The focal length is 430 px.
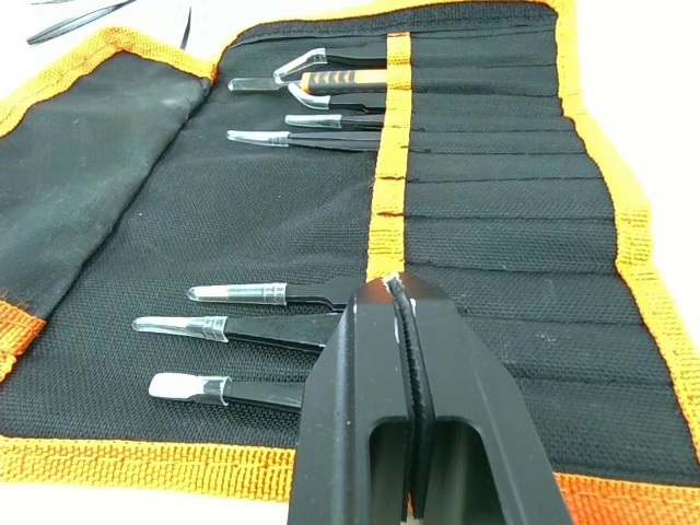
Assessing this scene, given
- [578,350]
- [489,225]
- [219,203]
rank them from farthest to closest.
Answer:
[219,203], [489,225], [578,350]

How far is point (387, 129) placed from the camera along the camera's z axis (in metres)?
0.169

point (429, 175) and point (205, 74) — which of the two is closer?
point (429, 175)

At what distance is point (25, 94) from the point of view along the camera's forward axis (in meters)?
0.192

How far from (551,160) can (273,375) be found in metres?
0.115

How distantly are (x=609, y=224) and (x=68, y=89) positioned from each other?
22.8 cm

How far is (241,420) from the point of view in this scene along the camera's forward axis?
107 mm

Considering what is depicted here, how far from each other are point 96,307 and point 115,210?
0.040 metres

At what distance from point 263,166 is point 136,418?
97 millimetres

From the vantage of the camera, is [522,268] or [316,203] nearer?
[522,268]

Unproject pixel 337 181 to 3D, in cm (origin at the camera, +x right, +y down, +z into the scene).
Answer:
(-0.4, -2.8, 15.7)

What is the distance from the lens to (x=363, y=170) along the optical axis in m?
0.162

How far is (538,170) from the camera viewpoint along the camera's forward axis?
144mm

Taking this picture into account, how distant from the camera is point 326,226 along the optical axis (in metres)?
0.143

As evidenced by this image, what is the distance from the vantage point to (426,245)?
5.15 inches

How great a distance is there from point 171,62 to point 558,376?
21.4 cm

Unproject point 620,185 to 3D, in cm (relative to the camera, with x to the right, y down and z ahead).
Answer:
(8.5, -2.3, 13.3)

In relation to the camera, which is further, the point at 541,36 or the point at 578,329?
the point at 541,36

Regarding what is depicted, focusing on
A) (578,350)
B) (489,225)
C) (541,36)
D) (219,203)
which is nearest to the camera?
(578,350)

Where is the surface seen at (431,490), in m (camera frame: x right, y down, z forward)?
(0.012, 0.034, 0.062)

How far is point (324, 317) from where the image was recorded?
119 mm

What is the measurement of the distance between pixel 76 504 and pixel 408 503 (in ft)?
0.273

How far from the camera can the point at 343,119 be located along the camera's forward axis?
17.5 centimetres
